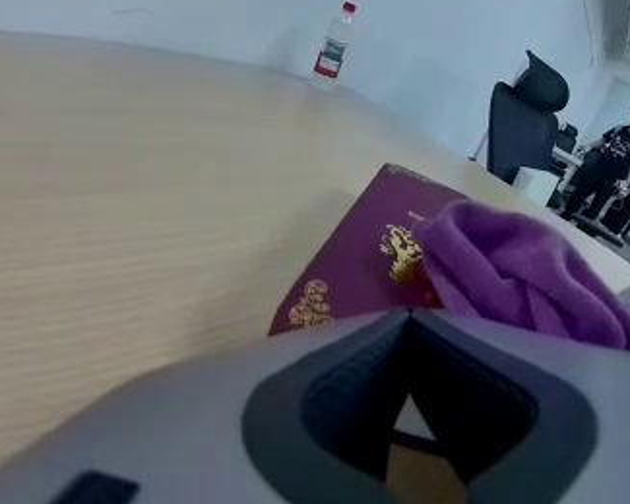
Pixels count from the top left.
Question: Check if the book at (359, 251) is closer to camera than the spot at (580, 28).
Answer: Yes.

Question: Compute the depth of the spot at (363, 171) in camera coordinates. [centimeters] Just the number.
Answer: 36.3

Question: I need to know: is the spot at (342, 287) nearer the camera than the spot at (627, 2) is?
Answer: Yes.

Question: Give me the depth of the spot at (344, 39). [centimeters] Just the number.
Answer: 60.7

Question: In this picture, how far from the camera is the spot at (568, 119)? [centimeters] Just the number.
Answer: 275.0

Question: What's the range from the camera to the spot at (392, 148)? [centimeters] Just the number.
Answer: 48.2

